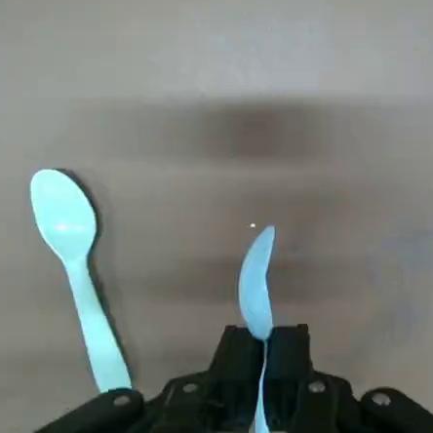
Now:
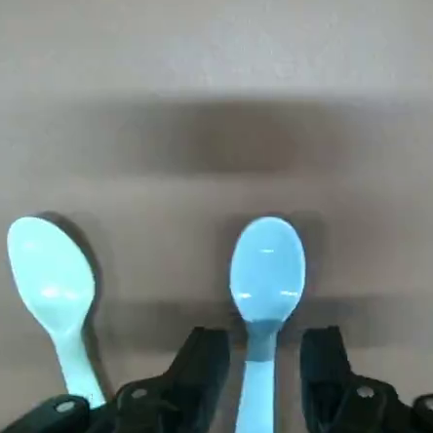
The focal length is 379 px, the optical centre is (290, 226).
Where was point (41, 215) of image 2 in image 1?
[56, 168]
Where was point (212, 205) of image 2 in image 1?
[185, 163]
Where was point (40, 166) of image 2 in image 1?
[56, 131]
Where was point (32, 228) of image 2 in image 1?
[50, 178]
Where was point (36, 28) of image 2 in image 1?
[55, 28]
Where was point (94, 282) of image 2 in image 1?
[95, 222]
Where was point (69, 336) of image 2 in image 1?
[78, 266]
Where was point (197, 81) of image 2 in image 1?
[173, 68]
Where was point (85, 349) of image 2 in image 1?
[88, 276]
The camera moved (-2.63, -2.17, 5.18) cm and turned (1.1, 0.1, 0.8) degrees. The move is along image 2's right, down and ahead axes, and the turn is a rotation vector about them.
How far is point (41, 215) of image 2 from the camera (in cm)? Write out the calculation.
In image 1: (56, 168)
Lens distortion: small
Without the rotation = (56, 168) rotated by (-1.1, -0.1, -0.8) degrees = (55, 179)
Shift in y = 179 − 215 = -36 px
Pixels from centre = 179 − 226 = -47 px
Depth = (focal length × move down − pixels from centre × move ahead) / shift = (379 × (-2.17) − (-47) × 5.18) / (-36) = (-822.43 − (-243.46)) / (-36) = -578.97 / (-36) = 16.1 cm
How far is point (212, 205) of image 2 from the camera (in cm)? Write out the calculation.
In image 1: (185, 163)
Lens distortion: small
Without the rotation = (185, 163) rotated by (-1.1, -0.1, -0.8) degrees = (184, 172)
Shift in y = 172 − 205 = -33 px
Pixels from centre = 172 − 226 = -54 px
Depth = (focal length × move down − pixels from centre × move ahead) / shift = (379 × (-2.17) − (-54) × 5.18) / (-33) = (-822.43 − (-279.72)) / (-33) = -542.71 / (-33) = 16.4 cm
